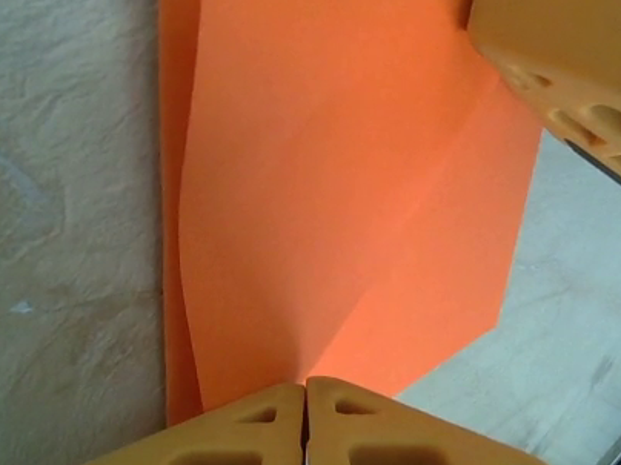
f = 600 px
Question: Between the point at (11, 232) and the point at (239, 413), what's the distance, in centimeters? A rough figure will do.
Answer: The 3D distance between the point at (11, 232) and the point at (239, 413) comes to 4 cm.

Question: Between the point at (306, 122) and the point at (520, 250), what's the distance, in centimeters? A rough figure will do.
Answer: The 3D distance between the point at (306, 122) and the point at (520, 250) comes to 9 cm.

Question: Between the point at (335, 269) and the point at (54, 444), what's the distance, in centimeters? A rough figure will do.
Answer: The 3D distance between the point at (335, 269) and the point at (54, 444) comes to 5 cm.

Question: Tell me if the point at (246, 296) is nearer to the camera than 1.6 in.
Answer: Nope.

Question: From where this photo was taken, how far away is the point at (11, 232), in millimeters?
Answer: The range from the camera to the point at (11, 232) is 61 mm.

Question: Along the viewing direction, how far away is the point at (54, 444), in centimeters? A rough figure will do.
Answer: In this image, the depth of the point at (54, 444) is roughly 8 cm.

